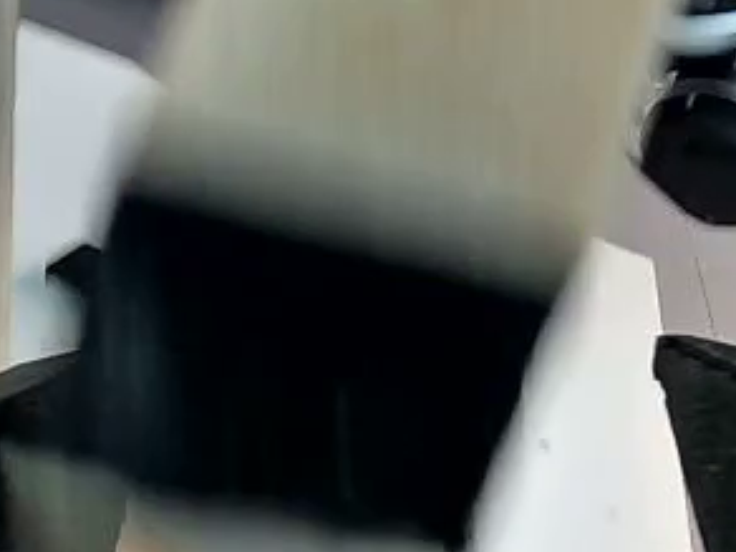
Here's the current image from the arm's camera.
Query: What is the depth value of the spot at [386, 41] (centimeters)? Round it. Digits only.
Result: 8
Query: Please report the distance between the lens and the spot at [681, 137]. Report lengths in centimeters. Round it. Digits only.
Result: 33
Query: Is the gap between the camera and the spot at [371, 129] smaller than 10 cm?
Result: yes
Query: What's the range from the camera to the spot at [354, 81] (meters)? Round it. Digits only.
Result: 0.08
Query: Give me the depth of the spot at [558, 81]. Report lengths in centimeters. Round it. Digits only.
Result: 8
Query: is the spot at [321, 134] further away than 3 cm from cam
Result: yes
